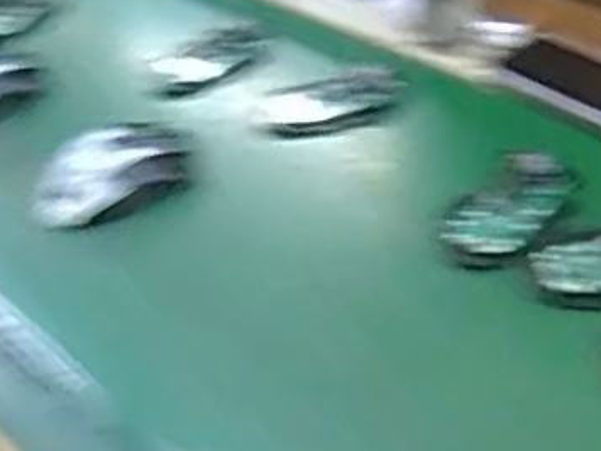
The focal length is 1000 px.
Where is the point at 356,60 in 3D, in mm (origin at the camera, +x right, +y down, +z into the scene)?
(48, -143, 858)

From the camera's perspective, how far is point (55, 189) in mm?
750

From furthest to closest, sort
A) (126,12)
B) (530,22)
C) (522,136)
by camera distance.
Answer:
1. (126,12)
2. (530,22)
3. (522,136)

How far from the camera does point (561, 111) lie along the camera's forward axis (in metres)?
0.742

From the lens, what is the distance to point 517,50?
2.768 ft

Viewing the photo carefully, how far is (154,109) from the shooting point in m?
0.867

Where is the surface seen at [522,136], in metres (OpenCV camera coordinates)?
(0.167, -0.067, 0.738)

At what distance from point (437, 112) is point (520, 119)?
70mm

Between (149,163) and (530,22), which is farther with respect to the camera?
(530,22)

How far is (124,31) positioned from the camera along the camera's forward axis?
984mm

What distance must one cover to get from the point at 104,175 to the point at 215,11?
290 millimetres

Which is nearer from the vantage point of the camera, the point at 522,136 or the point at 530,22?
the point at 522,136

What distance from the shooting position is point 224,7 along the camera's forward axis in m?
0.985

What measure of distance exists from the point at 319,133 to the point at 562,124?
0.649 ft

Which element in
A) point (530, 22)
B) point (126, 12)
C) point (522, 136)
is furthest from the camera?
point (126, 12)

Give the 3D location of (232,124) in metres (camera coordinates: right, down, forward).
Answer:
(-0.054, -0.083, 0.830)

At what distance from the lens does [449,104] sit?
789mm

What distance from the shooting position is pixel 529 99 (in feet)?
2.508

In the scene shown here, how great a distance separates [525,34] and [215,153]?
0.927ft

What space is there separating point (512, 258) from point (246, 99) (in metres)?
0.310

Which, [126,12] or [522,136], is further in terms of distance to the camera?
[126,12]

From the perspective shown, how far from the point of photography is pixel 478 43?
0.847 metres

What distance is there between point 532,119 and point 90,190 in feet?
1.087
